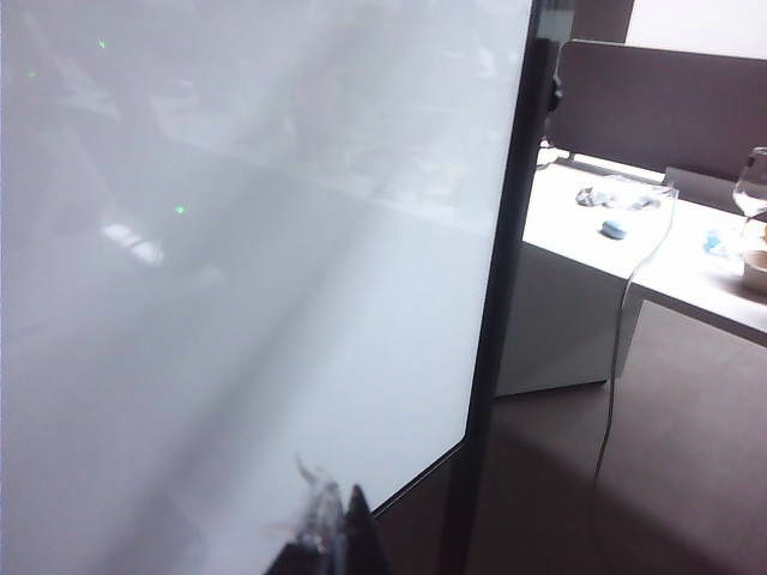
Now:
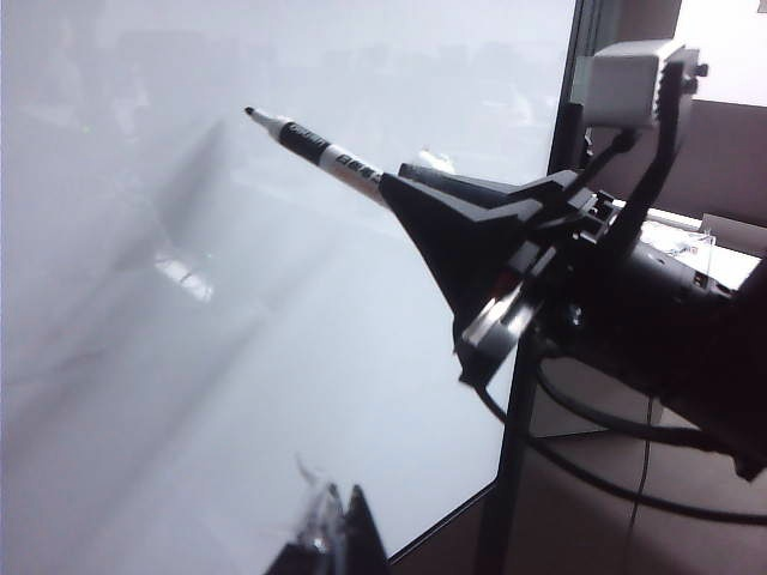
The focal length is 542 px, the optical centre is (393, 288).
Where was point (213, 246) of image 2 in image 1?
[159, 206]
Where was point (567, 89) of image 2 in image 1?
[533, 36]
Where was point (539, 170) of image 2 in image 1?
[504, 125]
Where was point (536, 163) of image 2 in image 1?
[500, 119]
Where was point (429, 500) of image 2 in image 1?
[399, 462]
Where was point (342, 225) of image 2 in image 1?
[299, 184]
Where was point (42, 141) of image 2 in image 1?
out of view
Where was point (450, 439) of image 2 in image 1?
[418, 401]
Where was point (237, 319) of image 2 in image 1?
[191, 284]
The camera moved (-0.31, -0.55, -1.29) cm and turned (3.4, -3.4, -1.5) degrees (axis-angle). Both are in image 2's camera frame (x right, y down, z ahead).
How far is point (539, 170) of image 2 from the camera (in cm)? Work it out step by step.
Match in image 1: (504, 125)
Lens distortion: small
Corrected for the turn = (504, 125) rotated by (-3.4, 3.4, 1.5) degrees = (540, 161)
Parallax in y = 161 - 170 = -9 px, too small to triangulate
Depth ≈ 55.5 cm
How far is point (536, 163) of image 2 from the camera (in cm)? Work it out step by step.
Match in image 1: (500, 119)
Lens distortion: small
Corrected for the turn = (500, 119) rotated by (-3.4, 3.4, 1.5) degrees = (536, 155)
Parallax in y = 155 - 163 = -8 px, too small to triangulate
Depth ≈ 54.5 cm
